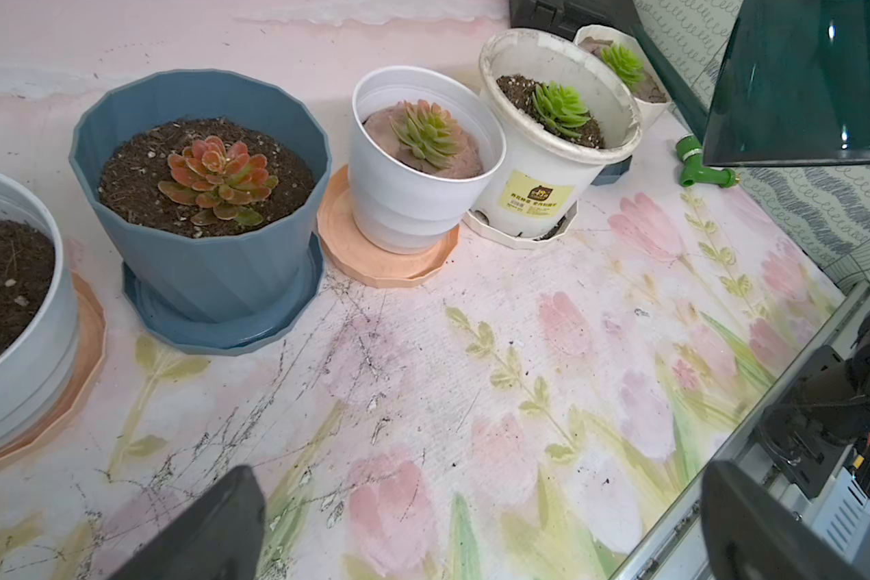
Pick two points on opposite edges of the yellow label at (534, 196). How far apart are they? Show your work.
Actual size ≈ 6.1 cm
Edge pixels: (503, 188), (563, 204)
Apparent size = √((563 − 503)² + (204 − 188)²) = 62 px
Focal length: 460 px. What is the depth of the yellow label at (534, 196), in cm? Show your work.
Depth = focal length × actual size ÷ apparent size = 460 × 6.1 ÷ 62 = 45.3 cm
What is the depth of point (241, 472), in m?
0.091
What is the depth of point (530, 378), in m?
0.411
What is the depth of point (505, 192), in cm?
44.8
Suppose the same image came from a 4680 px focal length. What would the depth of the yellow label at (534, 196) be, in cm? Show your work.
Depth = focal length × actual size ÷ apparent size = 4680 × 6.1 ÷ 62 = 460.5 cm
